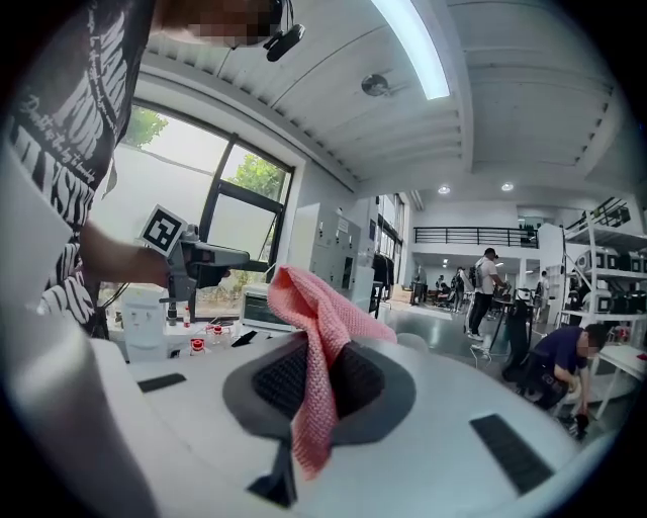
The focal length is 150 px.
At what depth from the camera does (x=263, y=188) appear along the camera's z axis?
176.6 centimetres

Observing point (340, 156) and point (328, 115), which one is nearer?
point (328, 115)

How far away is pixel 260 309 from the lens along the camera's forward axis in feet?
2.91

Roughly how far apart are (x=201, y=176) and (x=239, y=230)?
71.8 cm

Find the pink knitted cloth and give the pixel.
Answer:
(321, 327)

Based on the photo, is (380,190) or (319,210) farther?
(380,190)

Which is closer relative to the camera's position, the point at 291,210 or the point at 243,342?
the point at 243,342

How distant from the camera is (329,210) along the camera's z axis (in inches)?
63.02

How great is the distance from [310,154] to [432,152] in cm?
161.8

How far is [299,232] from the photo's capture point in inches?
64.80

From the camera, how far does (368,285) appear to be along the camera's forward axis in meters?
2.29

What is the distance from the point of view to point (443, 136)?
1211 mm

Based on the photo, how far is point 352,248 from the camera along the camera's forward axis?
1.96 m

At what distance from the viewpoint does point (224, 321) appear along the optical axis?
1416 millimetres

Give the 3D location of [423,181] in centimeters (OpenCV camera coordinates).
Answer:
(141.9, -108.3, 184.0)

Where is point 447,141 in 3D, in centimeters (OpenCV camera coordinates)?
(147.2, -138.7, 125.9)

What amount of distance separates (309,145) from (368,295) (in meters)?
2.31

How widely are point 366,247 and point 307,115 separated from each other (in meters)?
2.48
